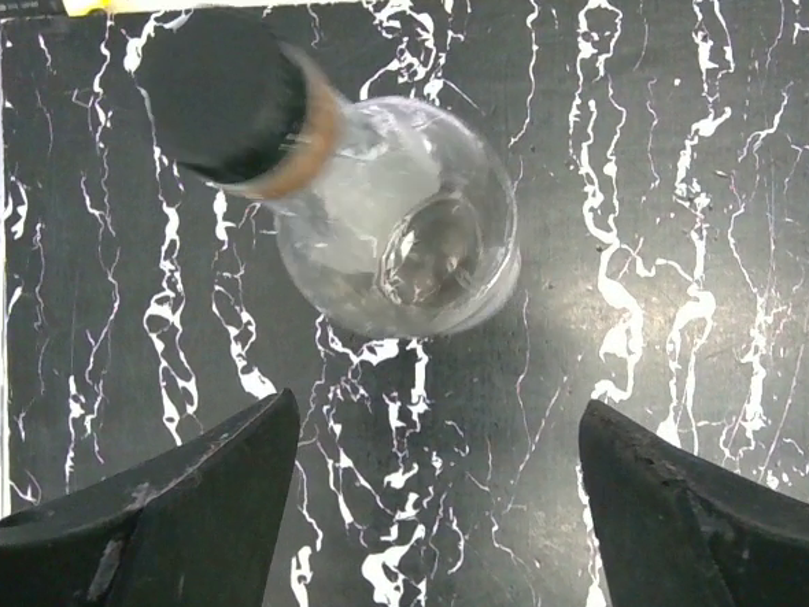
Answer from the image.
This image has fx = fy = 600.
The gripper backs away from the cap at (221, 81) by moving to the right.
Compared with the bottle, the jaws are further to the right in the image.
